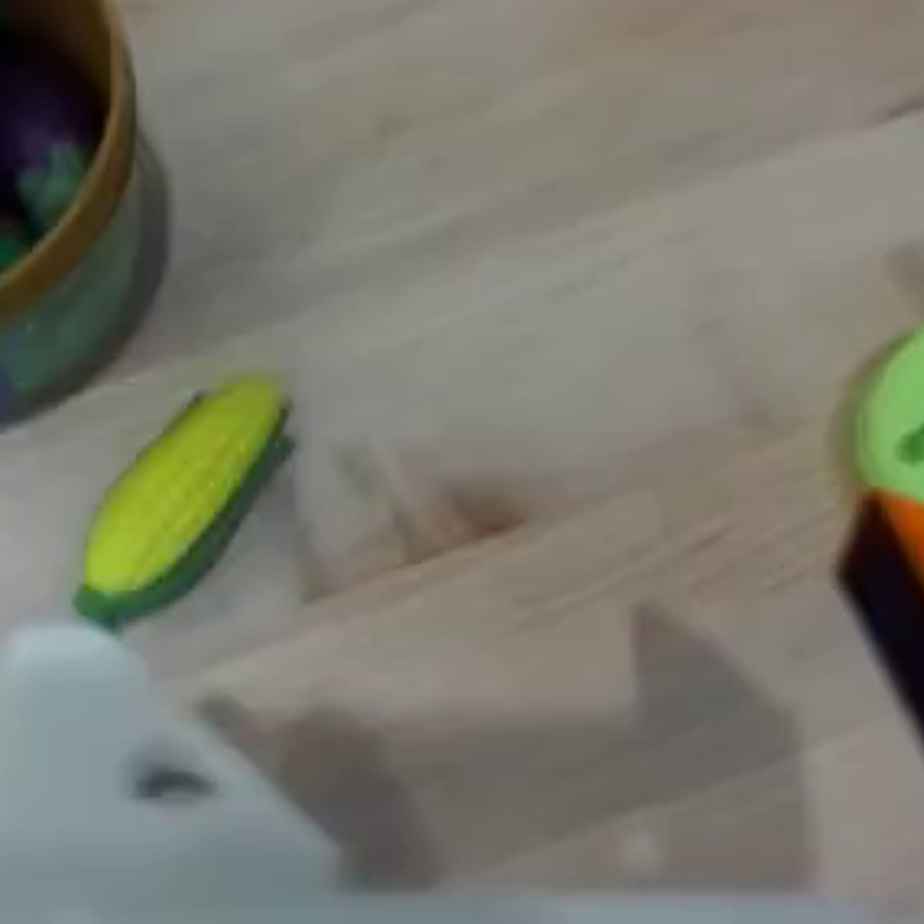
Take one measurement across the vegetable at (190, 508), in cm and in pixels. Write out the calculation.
Real size ≈ 3.7 cm
Edges: (137, 460), (228, 543)
Apparent size = √((228 - 137)² + (543 - 460)²) = 123 px
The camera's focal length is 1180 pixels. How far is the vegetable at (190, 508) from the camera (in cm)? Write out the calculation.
Depth = focal length · real size / apparent size = 1180 · 3.7 / 123 = 35.5 cm
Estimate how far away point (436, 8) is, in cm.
41.8
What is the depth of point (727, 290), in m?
0.389
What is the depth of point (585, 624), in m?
0.364
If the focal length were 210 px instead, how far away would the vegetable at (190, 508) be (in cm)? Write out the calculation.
Depth = focal length · real size / apparent size = 210 · 3.7 / 123 = 6.3 cm
